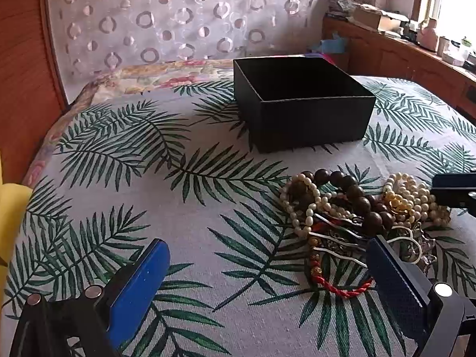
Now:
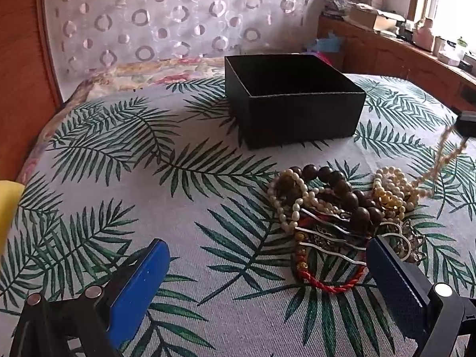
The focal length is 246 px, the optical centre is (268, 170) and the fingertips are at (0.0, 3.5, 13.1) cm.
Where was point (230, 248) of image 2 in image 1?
[244, 254]
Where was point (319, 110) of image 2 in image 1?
[330, 114]
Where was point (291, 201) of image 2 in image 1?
[304, 207]
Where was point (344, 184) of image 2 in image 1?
[356, 189]
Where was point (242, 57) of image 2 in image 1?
[251, 60]
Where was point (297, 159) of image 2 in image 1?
[307, 163]
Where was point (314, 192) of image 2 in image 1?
[327, 197]
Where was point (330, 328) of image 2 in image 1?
[344, 331]
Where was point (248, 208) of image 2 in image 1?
[261, 213]
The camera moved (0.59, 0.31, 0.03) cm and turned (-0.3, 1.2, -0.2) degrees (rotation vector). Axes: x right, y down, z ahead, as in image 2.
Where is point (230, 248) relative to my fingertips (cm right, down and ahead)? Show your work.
Same point in image 1: (244, 254)
Lens distortion: small
Without the rotation = (244, 254) rotated by (0.3, -1.2, 0.2) degrees = (239, 253)
Shift in x = 239 - 230 = 9 px, too small to triangulate
Depth ≈ 15.7 cm
Right of the camera ≈ -2.5 cm
Down from the camera ≈ 5.2 cm
Offset = (right, down, depth) - fingertips = (-2.5, 5.2, 15.7) - (0.0, 3.5, 13.1) = (-2.5, 1.7, 2.6) cm
Between the fingers? no
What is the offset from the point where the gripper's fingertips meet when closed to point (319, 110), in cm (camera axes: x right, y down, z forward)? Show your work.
Same point in image 1: (330, 114)
Lens distortion: small
Without the rotation = (330, 114) rotated by (0.3, -1.2, 0.2) degrees = (325, 113)
Shift in x = 325 - 319 = 6 px, too small to triangulate
Depth ≈ 22.8 cm
Right of the camera ≈ 5.0 cm
Down from the camera ≈ -5.8 cm
Offset = (right, down, depth) - fingertips = (5.0, -5.8, 22.8) - (0.0, 3.5, 13.1) = (5.0, -9.3, 9.7) cm
Between the fingers? no
